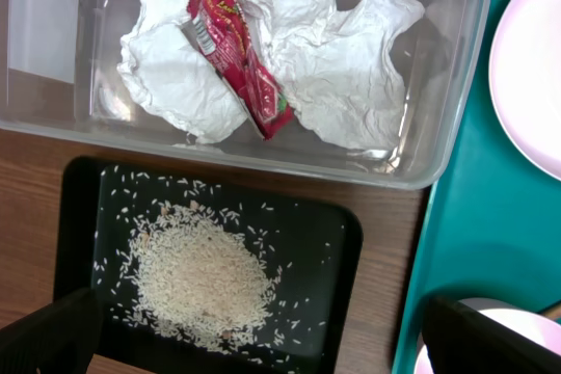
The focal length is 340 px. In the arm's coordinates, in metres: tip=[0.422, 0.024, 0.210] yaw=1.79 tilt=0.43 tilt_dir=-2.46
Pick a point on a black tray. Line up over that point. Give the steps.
Black tray: pixel (312, 223)
Going straight down, the gripper lands at: (309, 208)
Gap right in the picture ≈ 0.002 m
Gap up in the picture ≈ -0.014 m
Picture right, in the arm's axes = (cos(yaw), sin(yaw)) = (cos(1.79), sin(1.79)) = (-0.217, 0.976)
Picture up, in the arm's axes = (-sin(yaw), cos(yaw)) = (-0.976, -0.217)
Move = gap right * picture right + gap up * picture up = 0.002 * (-0.217, 0.976) + (-0.014) * (-0.976, -0.217) = (0.013, 0.005) m
Target = tip + move = (0.422, 0.024) + (0.013, 0.005) = (0.435, 0.029) m
Distance to move = sqrt(0.013^2 + 0.005^2) = 0.014 m
Lined up already (within 0.02 m)? 0.014 < 0.02, so yes
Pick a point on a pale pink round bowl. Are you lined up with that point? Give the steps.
Pale pink round bowl: pixel (543, 48)
Going straight down, the gripper lands at: (309, 208)
Gap right in the picture ≈ 0.170 m
Gap up in the picture ≈ 0.127 m
Picture right, in the arm's axes = (cos(yaw), sin(yaw)) = (cos(1.79), sin(1.79)) = (-0.217, 0.976)
Picture up, in the arm's axes = (-sin(yaw), cos(yaw)) = (-0.976, -0.217)
Move = gap right * picture right + gap up * picture up = 0.170 * (-0.217, 0.976) + 0.127 * (-0.976, -0.217) = (-0.161, 0.138) m
Target = tip + move = (0.422, 0.024) + (-0.161, 0.138) = (0.261, 0.162) m
Distance to move = sqrt((-0.161)^2 + 0.138^2) = 0.212 m
Lined up (within 0.02 m)? 0.212 >= 0.02, so no
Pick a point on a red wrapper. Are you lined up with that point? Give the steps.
Red wrapper: pixel (222, 31)
Going straight down, the gripper lands at: (309, 208)
Gap right in the picture ≈ -0.070 m
Gap up in the picture ≈ 0.145 m
Picture right, in the arm's axes = (cos(yaw), sin(yaw)) = (cos(1.79), sin(1.79)) = (-0.217, 0.976)
Picture up, in the arm's axes = (-sin(yaw), cos(yaw)) = (-0.976, -0.217)
Move = gap right * picture right + gap up * picture up = -0.070 * (-0.217, 0.976) + 0.145 * (-0.976, -0.217) = (-0.126, -0.100) m
Target = tip + move = (0.422, 0.024) + (-0.126, -0.100) = (0.296, -0.076) m
Distance to move = sqrt((-0.126)^2 + (-0.100)^2) = 0.161 m
Lined up (within 0.02 m)? 0.161 >= 0.02, so no
